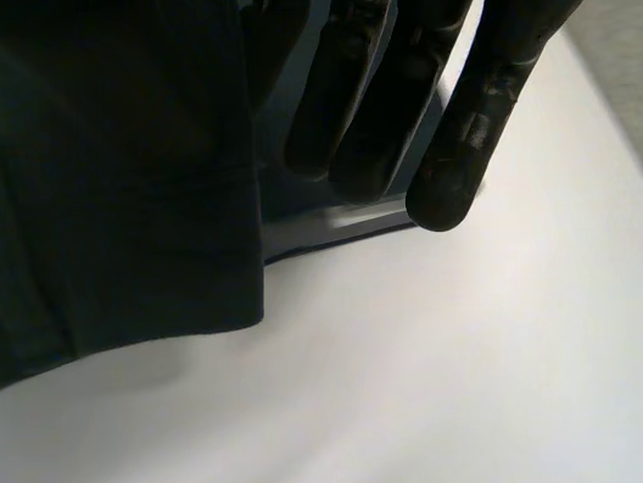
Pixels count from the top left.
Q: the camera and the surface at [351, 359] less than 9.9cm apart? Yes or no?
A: No.
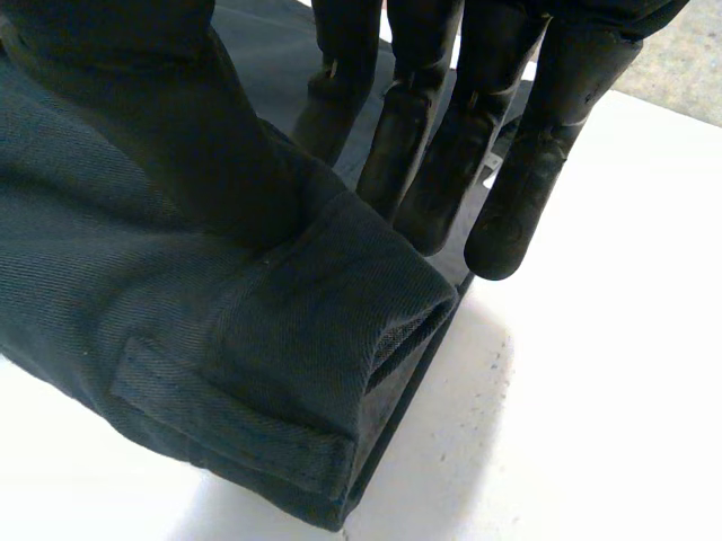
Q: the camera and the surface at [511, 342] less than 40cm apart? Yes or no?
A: Yes.
